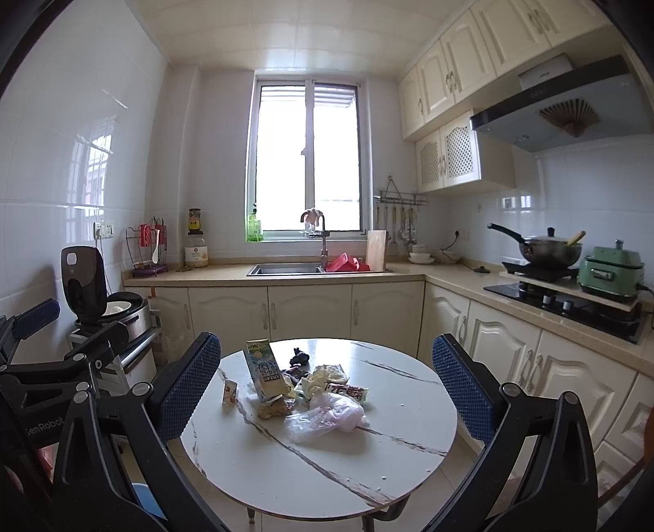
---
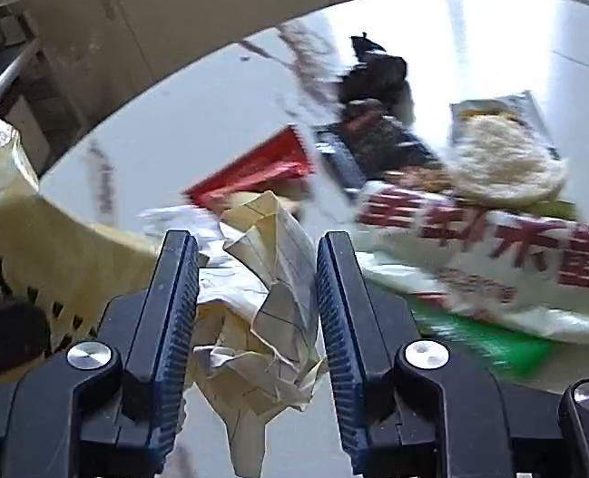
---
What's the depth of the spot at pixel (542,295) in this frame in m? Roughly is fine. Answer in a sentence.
The depth of the spot at pixel (542,295) is 0.2 m.
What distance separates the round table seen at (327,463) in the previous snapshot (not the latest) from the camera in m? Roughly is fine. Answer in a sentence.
The round table seen at (327,463) in the previous snapshot (not the latest) lies at roughly 0.3 m from the camera.
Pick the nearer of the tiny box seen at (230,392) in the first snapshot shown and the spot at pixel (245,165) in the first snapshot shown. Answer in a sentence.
Checking the tiny box seen at (230,392) in the first snapshot shown against the spot at pixel (245,165) in the first snapshot shown, the one with less depth is the tiny box seen at (230,392) in the first snapshot shown.
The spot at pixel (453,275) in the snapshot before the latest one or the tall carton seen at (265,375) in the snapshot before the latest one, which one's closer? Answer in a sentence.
From the camera's viewpoint, the closer of the tall carton seen at (265,375) in the snapshot before the latest one and the spot at pixel (453,275) in the snapshot before the latest one is the tall carton seen at (265,375) in the snapshot before the latest one.
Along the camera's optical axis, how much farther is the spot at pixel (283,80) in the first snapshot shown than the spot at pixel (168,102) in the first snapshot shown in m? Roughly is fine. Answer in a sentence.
The additional distance from the camera to the spot at pixel (283,80) in the first snapshot shown, beyond the spot at pixel (168,102) in the first snapshot shown, is 0.4 m.
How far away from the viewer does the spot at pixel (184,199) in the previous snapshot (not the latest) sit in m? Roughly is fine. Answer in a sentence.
Seen from the camera, the spot at pixel (184,199) in the previous snapshot (not the latest) lies at a depth of 1.6 m.
